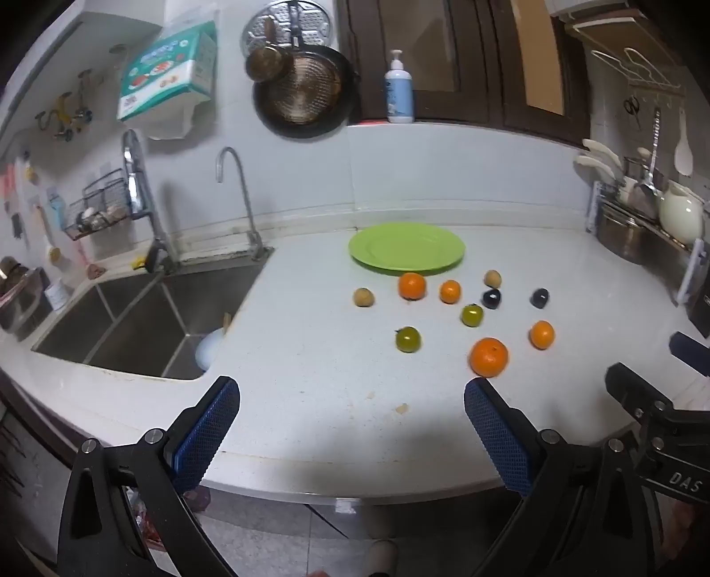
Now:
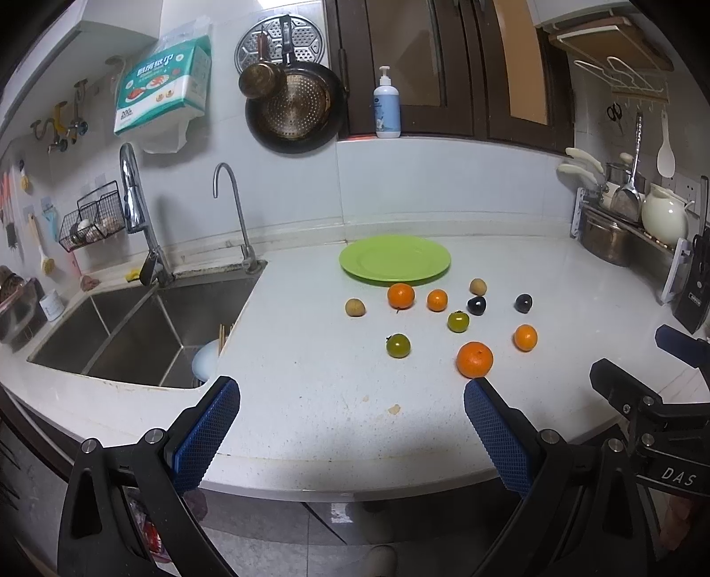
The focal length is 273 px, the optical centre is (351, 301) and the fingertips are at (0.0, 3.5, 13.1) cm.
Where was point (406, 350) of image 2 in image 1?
[416, 345]
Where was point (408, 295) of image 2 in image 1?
[419, 285]
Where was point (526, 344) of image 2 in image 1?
[542, 342]
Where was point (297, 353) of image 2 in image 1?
[300, 344]
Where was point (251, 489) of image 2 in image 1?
[247, 489]
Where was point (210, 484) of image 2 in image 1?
[209, 482]
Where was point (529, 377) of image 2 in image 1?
[545, 377]
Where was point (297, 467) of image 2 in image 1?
[295, 468]
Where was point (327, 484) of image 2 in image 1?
[326, 488]
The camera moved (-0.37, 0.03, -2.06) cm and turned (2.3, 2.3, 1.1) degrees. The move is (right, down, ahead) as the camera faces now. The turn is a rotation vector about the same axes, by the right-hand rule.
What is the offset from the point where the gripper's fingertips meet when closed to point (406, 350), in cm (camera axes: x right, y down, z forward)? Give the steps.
Same point in image 1: (416, 345)
Lens distortion: small
Without the rotation = (416, 345) rotated by (-2.3, -2.3, -1.1) degrees = (406, 355)
Disparity in y = 355 - 350 = 5 px, too small to triangulate
Depth by eye ≈ 30.8 cm
Right of the camera ≈ 6.3 cm
Down from the camera ≈ 5.8 cm
From the fingertips = (right, down, depth) - fingertips = (6.3, 5.8, 30.8) - (0.0, 3.5, 13.1) = (6.3, 2.3, 17.7) cm
Between the fingers? no
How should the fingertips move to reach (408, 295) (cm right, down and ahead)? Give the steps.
Same point in image 1: (419, 285)
Lens distortion: small
Without the rotation = (419, 285) rotated by (-2.3, -2.3, -1.1) degrees = (407, 295)
Disparity in x = 407 - 408 = -1 px, too small to triangulate
Depth by eye ≈ 38.2 cm
Right of the camera = (x - centre x) · depth / focal length = (408 - 351) · 38.2 / 273 = 8.0 cm
Down from the camera = (y - centre y) · depth / focal length = (295 - 301) · 38.2 / 273 = -0.8 cm
From the fingertips = (right, down, depth) - fingertips = (8.0, -0.8, 38.2) - (0.0, 3.5, 13.1) = (8.0, -4.3, 25.1) cm
Between the fingers? no
